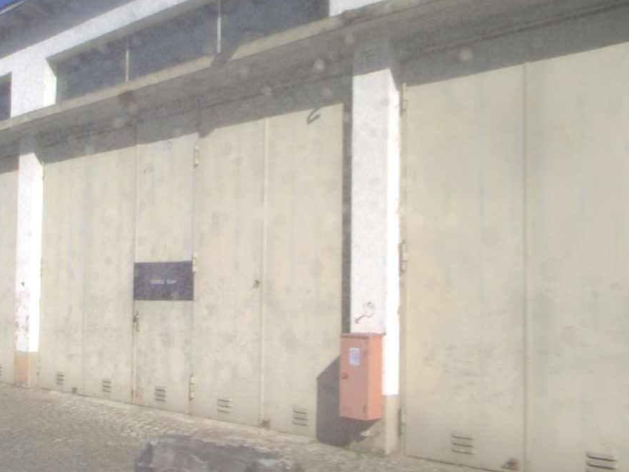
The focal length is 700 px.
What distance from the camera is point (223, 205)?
8.00 metres

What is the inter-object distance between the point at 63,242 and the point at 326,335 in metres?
4.70

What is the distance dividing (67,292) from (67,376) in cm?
115

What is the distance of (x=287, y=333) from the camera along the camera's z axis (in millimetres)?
7331

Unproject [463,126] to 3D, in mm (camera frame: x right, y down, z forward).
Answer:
(1263, -905, 6418)

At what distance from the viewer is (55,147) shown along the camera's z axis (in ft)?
33.0

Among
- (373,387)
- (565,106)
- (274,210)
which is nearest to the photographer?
(565,106)

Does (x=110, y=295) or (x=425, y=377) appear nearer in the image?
(x=425, y=377)

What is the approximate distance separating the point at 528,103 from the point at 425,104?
0.92m

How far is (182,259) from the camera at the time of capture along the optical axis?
8337 mm

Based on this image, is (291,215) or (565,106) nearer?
(565,106)

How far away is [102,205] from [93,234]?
0.42 m

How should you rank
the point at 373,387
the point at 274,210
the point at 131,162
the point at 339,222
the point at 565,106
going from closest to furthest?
the point at 565,106, the point at 373,387, the point at 339,222, the point at 274,210, the point at 131,162

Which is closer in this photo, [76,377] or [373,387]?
[373,387]

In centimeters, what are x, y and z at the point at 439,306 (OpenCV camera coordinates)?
(108, 61, 639)

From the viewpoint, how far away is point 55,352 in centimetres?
971

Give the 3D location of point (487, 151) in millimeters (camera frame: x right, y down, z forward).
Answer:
(1438, -680, 6246)

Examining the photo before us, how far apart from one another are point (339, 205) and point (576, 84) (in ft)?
7.53

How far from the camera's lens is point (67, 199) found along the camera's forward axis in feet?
32.2

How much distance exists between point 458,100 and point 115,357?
531 centimetres

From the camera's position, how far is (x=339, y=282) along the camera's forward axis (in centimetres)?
702

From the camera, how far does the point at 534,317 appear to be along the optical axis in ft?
19.5

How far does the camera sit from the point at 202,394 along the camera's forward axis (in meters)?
7.97
